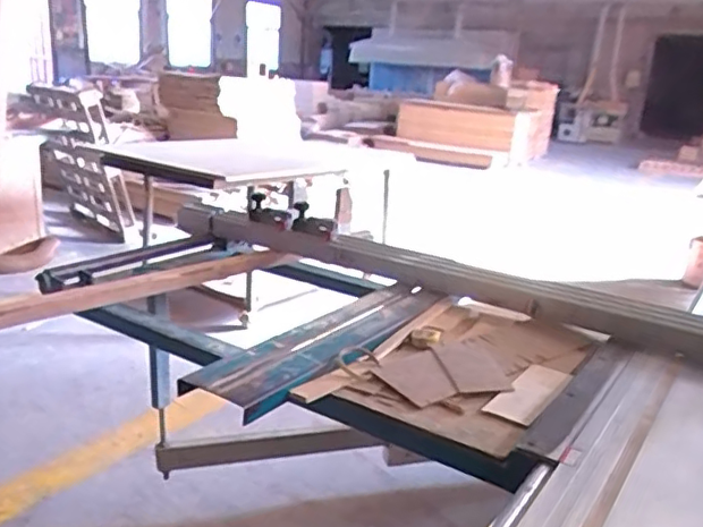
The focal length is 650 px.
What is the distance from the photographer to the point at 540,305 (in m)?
1.376

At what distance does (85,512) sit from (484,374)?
4.566 feet

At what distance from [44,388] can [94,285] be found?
1267 millimetres

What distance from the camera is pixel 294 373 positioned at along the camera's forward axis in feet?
3.582

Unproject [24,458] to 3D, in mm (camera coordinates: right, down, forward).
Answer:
(-1082, 646, 2171)

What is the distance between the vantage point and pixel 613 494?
2.681 ft

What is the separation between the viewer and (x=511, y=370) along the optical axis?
1.199m

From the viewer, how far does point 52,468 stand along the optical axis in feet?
6.986

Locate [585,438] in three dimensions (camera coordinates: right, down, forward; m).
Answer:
(0.336, 0.251, 0.922)

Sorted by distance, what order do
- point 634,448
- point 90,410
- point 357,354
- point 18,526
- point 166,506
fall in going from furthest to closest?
point 90,410 > point 166,506 > point 18,526 > point 357,354 > point 634,448

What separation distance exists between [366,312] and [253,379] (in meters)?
0.383

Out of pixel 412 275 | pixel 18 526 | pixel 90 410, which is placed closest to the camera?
pixel 412 275

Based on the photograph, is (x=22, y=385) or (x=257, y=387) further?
(x=22, y=385)

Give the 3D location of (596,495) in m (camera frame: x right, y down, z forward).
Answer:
(0.310, 0.294, 0.811)

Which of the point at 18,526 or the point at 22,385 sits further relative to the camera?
the point at 22,385

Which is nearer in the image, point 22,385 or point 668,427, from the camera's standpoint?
point 668,427

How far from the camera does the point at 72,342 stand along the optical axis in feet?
8.850

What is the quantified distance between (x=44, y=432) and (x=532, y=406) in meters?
1.918

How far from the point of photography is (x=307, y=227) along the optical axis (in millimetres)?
1723

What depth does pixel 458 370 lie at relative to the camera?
1.168 metres

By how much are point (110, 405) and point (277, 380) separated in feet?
5.397

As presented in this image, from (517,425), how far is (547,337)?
1.243 feet

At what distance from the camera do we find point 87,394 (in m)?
2.507
